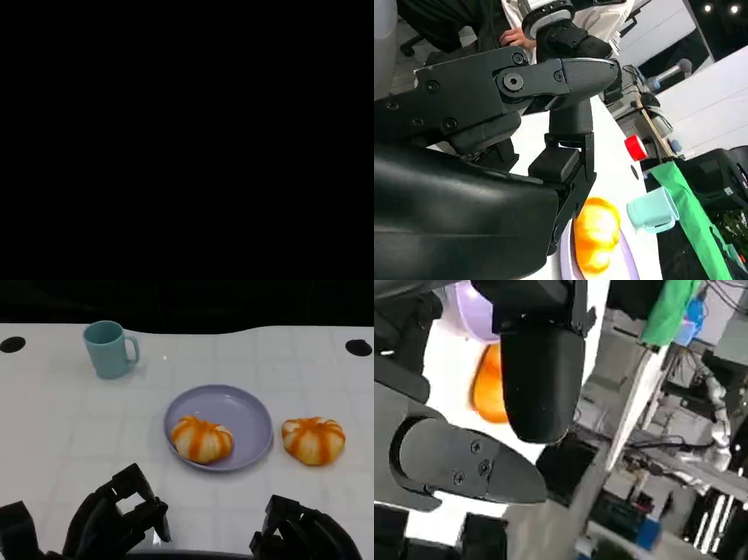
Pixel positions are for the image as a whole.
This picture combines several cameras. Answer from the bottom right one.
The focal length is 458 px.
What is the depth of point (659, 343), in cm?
109.8
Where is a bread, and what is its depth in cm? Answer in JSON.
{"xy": [485, 387], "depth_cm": 43.8}
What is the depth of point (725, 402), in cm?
272.2
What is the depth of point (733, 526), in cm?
488.6
